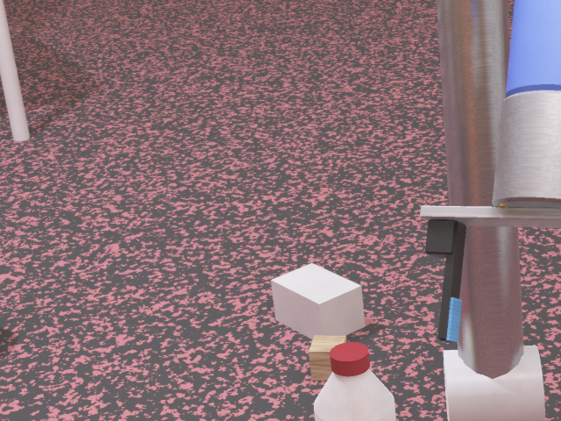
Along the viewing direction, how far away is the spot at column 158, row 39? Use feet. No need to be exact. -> 9
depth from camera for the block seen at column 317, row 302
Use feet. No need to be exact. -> 4
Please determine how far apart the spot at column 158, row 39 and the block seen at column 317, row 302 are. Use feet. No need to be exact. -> 5
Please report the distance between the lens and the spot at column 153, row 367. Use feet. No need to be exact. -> 4
